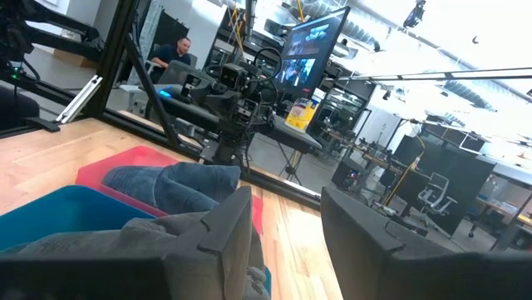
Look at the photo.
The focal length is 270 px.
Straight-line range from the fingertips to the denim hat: 0.295 m.
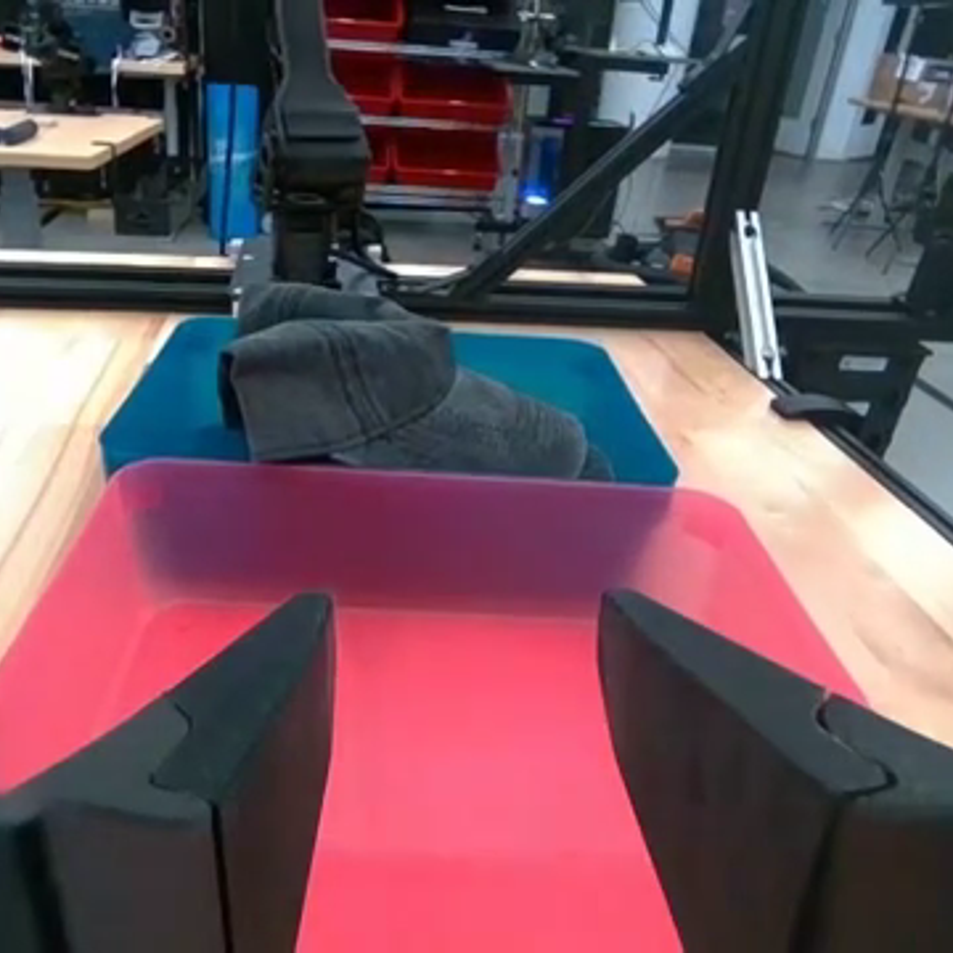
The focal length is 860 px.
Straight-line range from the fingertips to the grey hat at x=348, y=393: 0.253 m.
